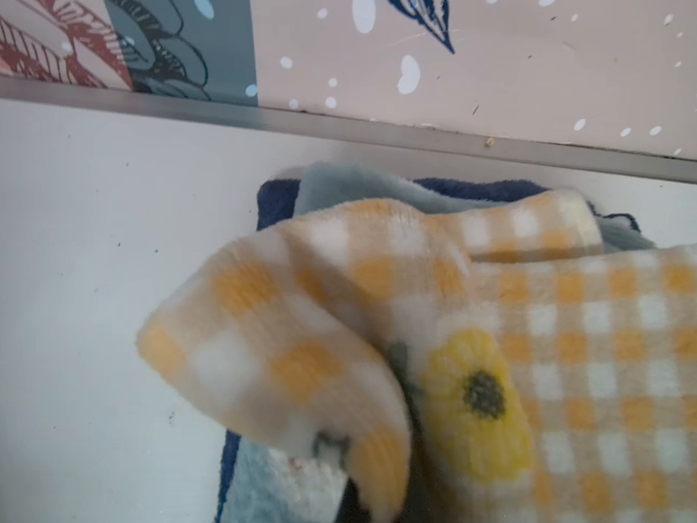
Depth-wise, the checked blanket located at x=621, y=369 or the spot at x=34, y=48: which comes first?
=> The checked blanket located at x=621, y=369 is the nearer one.
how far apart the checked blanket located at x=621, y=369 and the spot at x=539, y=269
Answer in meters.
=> Around 0.046 m, point to point.
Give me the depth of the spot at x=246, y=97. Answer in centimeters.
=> That's 29.1 cm.
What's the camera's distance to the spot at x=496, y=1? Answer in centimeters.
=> Roughly 22.9 cm.
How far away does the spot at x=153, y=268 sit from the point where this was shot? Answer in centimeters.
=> 22.3 cm, roughly.
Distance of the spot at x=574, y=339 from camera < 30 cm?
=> yes
